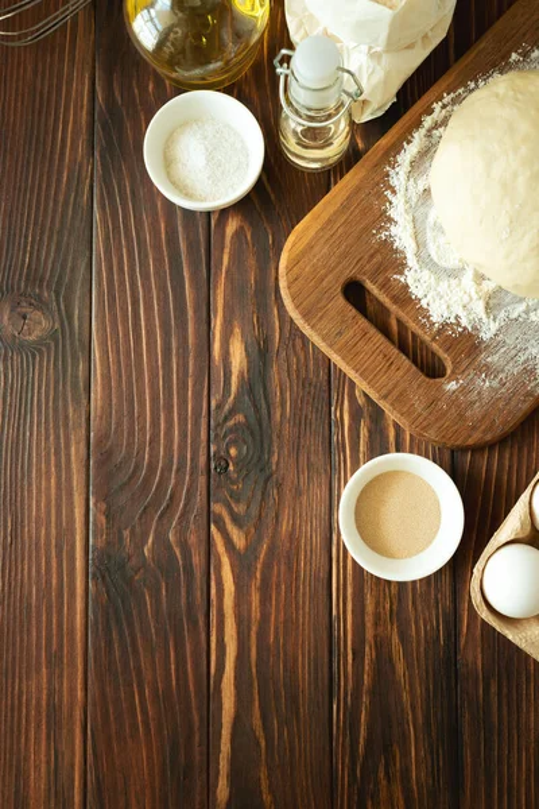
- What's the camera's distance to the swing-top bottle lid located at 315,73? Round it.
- Measured from the camera, the swing-top bottle lid located at 315,73 is 71 cm away.
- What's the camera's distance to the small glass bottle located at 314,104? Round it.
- Measured from the camera, the small glass bottle located at 314,104 is 74 cm away.
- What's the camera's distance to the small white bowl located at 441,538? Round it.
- Measured from the camera, the small white bowl located at 441,538 is 78 cm away.
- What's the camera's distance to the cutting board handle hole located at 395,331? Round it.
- Measured from the camera, the cutting board handle hole located at 395,331 is 79 cm away.
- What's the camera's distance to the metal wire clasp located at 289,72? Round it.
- Measured from the camera, the metal wire clasp located at 289,72 is 74 cm away.
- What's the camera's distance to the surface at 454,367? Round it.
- Measured from the camera, the surface at 454,367 is 78 cm away.
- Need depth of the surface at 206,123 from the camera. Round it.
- The surface at 206,123 has a depth from the camera of 79 cm.
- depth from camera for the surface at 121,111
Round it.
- Along the camera's viewing axis, the surface at 121,111 is 81 cm out.
